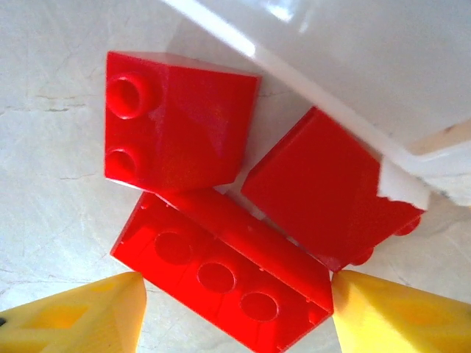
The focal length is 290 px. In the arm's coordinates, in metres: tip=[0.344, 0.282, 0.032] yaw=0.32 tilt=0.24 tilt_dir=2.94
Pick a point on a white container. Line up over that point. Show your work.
White container: pixel (353, 59)
Going straight down, the gripper lands at: (236, 286)
Gap right in the image ~ 0.029 m
Gap up in the image ~ 0.068 m
Image right, in the arm's axes = (cos(yaw), sin(yaw)) = (cos(0.32), sin(0.32)) = (0.949, 0.315)
Image up, in the arm's axes = (-sin(yaw), cos(yaw)) = (-0.315, 0.949)
Move = gap right * image right + gap up * image up = 0.029 * (0.949, 0.315) + 0.068 * (-0.315, 0.949) = (0.006, 0.074) m
Target = tip + move = (0.344, 0.282) + (0.006, 0.074) = (0.350, 0.356) m
Distance to move = sqrt(0.006**2 + 0.074**2) = 0.074 m
Lined up already (within 0.02 m)? 0.074 >= 0.02, so no
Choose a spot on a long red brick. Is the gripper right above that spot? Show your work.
Long red brick: pixel (221, 276)
Going straight down, the gripper lands at: (236, 286)
Gap right in the image ~ -0.004 m
Gap up in the image ~ 0.008 m
Image right, in the arm's axes = (cos(yaw), sin(yaw)) = (cos(0.32), sin(0.32)) = (0.949, 0.315)
Image up, in the arm's axes = (-sin(yaw), cos(yaw)) = (-0.315, 0.949)
Move = gap right * image right + gap up * image up = -0.004 * (0.949, 0.315) + 0.008 * (-0.315, 0.949) = (-0.006, 0.006) m
Target = tip + move = (0.344, 0.282) + (-0.006, 0.006) = (0.338, 0.288) m
Distance to move = sqrt((-0.006)**2 + 0.006**2) = 0.008 m
Lined up (within 0.02 m)? 0.008 < 0.02, so yes
